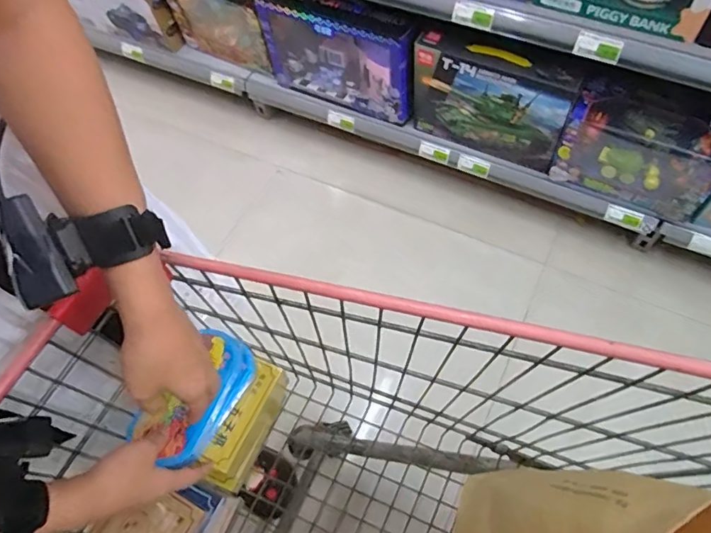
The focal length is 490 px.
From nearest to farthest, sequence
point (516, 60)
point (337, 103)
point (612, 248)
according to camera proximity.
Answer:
point (516, 60) → point (612, 248) → point (337, 103)

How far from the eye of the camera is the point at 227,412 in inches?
21.99

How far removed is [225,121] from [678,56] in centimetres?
120.7

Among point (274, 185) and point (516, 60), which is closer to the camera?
point (516, 60)

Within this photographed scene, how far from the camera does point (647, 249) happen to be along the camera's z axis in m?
1.184

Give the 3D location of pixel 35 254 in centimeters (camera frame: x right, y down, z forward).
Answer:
(-20.1, -0.8, 33.3)

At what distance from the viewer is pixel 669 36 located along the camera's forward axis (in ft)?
2.646

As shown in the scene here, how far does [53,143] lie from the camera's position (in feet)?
1.022

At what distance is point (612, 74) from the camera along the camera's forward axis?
967 millimetres

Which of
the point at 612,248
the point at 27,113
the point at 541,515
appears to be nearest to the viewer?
the point at 27,113

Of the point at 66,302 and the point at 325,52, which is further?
the point at 325,52

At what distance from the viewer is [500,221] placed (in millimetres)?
1287

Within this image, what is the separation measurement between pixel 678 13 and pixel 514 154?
441mm

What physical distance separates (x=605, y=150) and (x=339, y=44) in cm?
71.0

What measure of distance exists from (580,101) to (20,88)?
0.985m

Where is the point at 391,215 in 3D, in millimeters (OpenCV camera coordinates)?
(104, -144, 1368)

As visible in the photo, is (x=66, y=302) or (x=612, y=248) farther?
(x=612, y=248)

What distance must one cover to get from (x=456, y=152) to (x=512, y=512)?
954 mm

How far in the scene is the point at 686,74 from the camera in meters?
0.808

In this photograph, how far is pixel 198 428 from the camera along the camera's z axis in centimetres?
53.4

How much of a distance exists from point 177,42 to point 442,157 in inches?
33.44

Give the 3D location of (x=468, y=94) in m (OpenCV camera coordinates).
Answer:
(0.259, -0.393, 1.106)

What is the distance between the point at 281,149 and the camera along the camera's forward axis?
1507 millimetres
